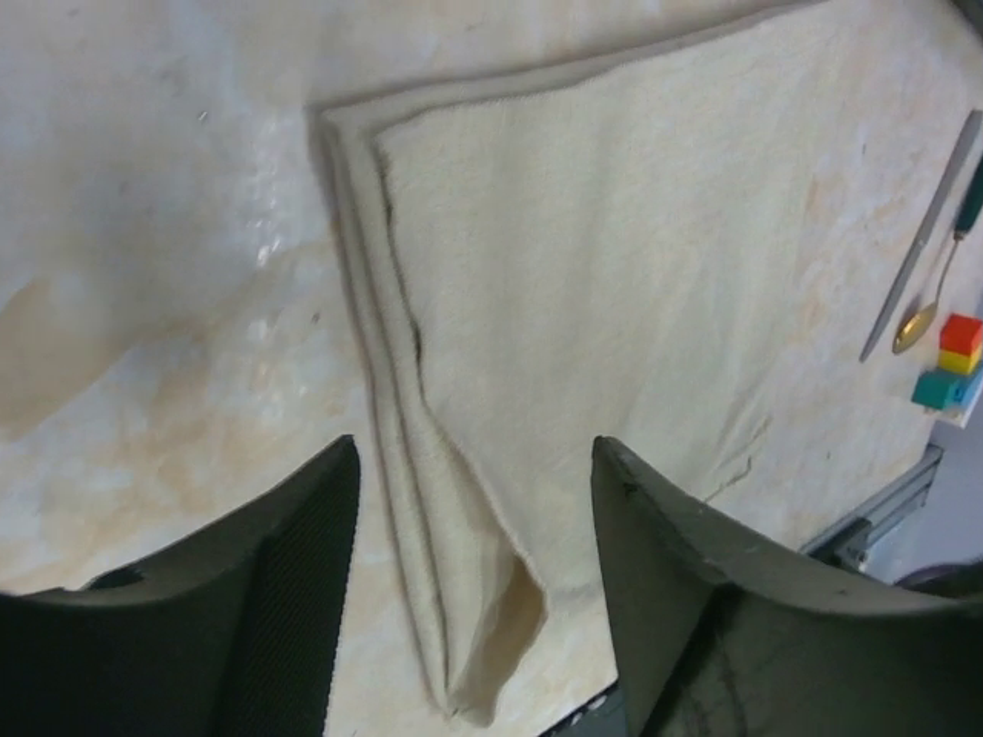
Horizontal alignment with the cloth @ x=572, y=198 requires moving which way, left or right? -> right
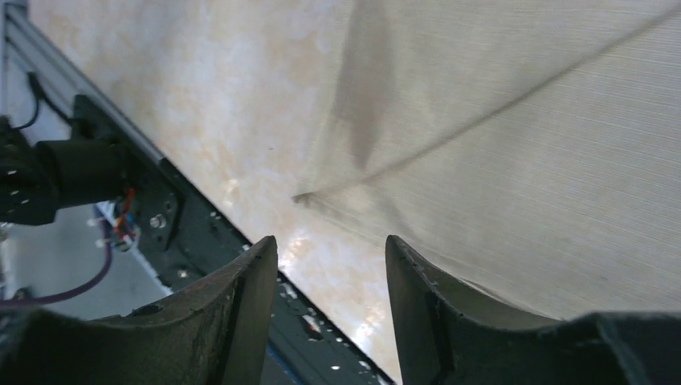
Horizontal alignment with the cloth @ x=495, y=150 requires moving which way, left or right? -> right
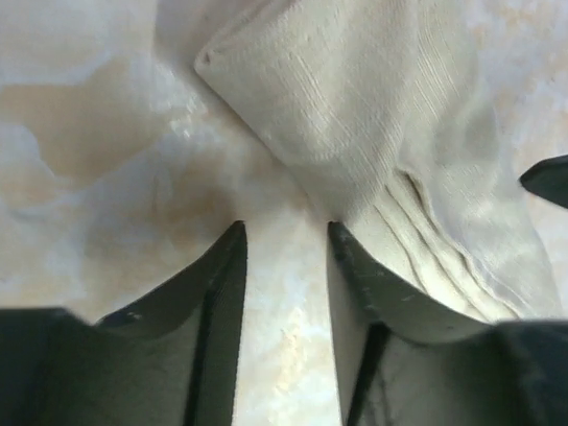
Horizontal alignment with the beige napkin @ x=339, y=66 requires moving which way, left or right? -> right
